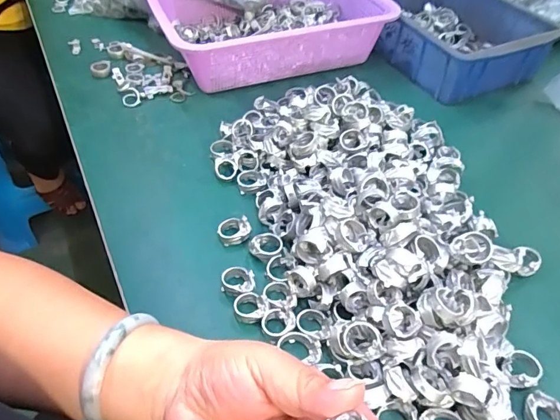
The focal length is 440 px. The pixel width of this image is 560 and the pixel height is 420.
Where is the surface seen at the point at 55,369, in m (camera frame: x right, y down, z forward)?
(-0.129, 0.092, 0.248)

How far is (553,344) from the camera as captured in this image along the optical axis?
342 mm

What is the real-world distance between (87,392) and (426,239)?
268mm

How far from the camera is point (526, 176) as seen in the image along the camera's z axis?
18.96 inches

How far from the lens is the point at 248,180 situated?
0.449 m

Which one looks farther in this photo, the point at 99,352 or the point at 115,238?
the point at 115,238

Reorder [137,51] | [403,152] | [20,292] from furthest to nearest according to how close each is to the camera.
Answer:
[137,51], [403,152], [20,292]

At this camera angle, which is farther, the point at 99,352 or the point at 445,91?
the point at 445,91

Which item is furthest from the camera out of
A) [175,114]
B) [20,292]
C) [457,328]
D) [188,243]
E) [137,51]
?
[137,51]

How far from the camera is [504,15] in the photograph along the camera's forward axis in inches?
24.98

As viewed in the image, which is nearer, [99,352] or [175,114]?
[99,352]

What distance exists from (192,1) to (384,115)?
1.156 ft

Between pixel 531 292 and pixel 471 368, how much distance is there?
0.424 ft

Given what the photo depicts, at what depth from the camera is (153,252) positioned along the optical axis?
0.395 m

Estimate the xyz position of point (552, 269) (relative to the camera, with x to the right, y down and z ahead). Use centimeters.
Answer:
(24.0, 5.2, 39.5)

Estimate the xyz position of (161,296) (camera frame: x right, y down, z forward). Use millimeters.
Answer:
(-99, 73, 365)

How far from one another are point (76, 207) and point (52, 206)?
62 mm

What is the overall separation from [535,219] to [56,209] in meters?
1.132

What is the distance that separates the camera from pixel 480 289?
1.106ft

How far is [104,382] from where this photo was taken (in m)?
0.237

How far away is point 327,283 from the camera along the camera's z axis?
0.350 metres

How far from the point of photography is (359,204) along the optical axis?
36.3 cm

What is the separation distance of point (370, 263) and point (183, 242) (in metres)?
0.171
